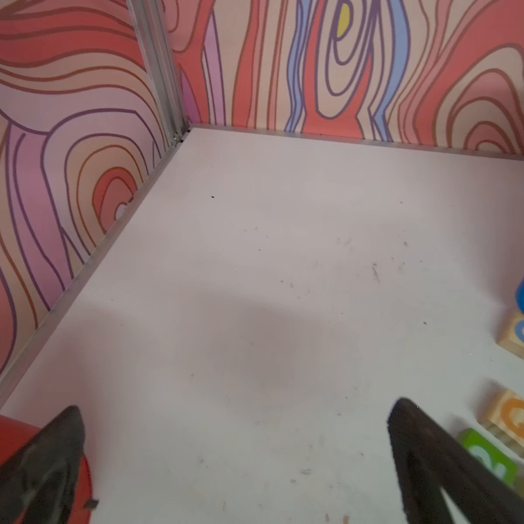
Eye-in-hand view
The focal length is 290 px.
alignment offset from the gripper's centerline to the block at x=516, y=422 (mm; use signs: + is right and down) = 205, 103
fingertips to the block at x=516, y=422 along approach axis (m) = 0.07
